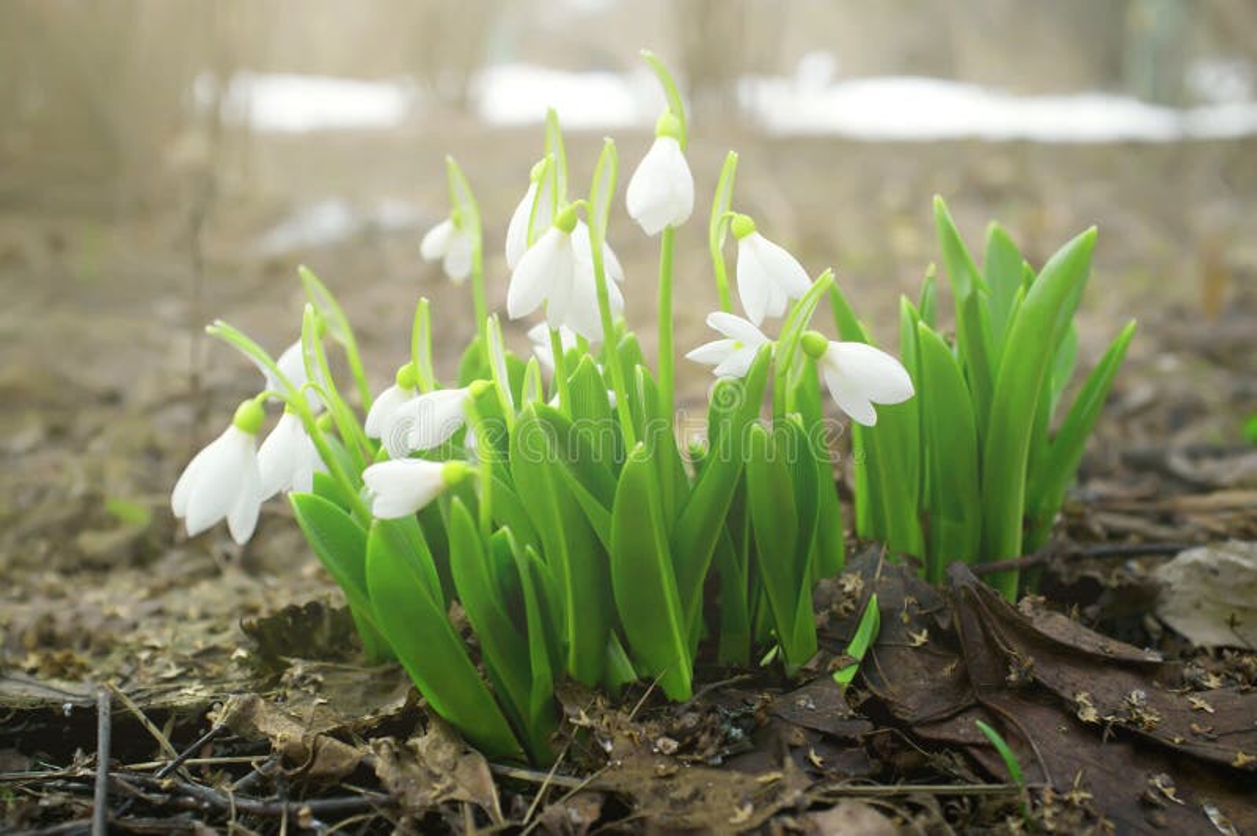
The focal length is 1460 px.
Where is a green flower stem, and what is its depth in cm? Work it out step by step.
Position in the image: (601, 280)
Opposite edges: (604, 142), (626, 447)
Size in pixels = √((626 − 604)² + (447 − 142)²) = 306 px
True size ≈ 6.0 cm
Distance from the camera = focal length × true size / size in pixels = 1460 × 6.0 / 306 = 28.6 cm
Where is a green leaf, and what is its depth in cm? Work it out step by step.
Position in the image: (1023, 403)
Opposite edges: (995, 582), (1083, 233)
Size in pixels = √((1083 − 995)² + (582 − 233)²) = 360 px
True size ≈ 8.0 cm
Distance from the camera = focal length × true size / size in pixels = 1460 × 8.0 / 360 = 32.4 cm
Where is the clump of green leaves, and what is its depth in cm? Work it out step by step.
Position in the image: (982, 409)
Opposite edges: (932, 579), (1083, 233)
Size in pixels = √((1083 − 932)² + (579 − 233)²) = 378 px
True size ≈ 8.8 cm
Distance from the camera = focal length × true size / size in pixels = 1460 × 8.8 / 378 = 34.0 cm
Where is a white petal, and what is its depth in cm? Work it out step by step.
Position in the image: (219, 478)
Opposite edges: (190, 536), (244, 432)
Size in pixels = √((244 − 190)² + (536 − 432)²) = 117 px
True size ≈ 2.2 cm
Distance from the camera = focal length × true size / size in pixels = 1460 × 2.2 / 117 = 27.5 cm
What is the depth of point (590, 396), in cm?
30.5
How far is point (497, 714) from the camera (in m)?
0.30
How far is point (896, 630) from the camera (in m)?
0.32
